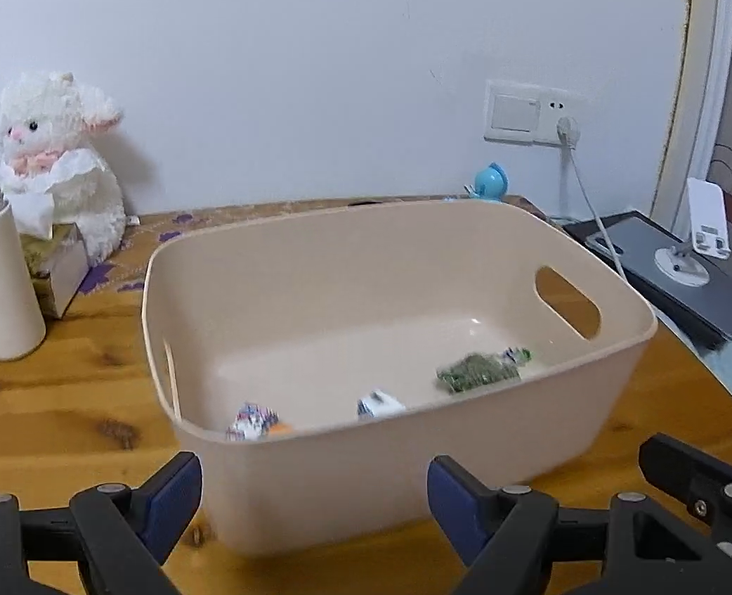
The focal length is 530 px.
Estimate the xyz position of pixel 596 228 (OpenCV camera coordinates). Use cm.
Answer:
(36.7, -11.2, 77.5)

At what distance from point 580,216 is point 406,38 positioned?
0.43m

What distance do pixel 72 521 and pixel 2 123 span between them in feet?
1.78

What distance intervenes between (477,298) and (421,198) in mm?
321

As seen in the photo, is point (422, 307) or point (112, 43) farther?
point (112, 43)

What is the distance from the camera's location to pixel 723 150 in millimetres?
738

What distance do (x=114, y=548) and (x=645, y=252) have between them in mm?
813

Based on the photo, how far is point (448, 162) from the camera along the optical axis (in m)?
0.73

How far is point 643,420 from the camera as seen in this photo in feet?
1.24

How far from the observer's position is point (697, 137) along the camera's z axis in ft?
2.54

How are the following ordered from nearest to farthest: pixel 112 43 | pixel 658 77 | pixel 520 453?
1. pixel 520 453
2. pixel 112 43
3. pixel 658 77

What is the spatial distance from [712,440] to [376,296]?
1.035 ft

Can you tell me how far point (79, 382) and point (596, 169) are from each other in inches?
31.63

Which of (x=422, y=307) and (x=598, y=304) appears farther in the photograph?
(x=422, y=307)

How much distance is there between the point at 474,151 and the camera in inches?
28.72

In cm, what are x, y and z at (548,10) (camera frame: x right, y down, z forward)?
(26.6, -40.8, 63.4)

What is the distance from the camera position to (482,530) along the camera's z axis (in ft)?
0.33

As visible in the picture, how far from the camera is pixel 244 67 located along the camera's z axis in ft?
1.92

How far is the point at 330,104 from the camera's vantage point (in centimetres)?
64.0

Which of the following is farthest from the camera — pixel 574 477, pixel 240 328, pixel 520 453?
pixel 240 328

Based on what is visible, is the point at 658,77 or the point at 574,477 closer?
the point at 574,477

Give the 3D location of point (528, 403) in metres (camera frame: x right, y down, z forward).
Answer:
(0.080, 0.050, 0.244)

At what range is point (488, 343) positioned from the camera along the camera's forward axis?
0.44 metres
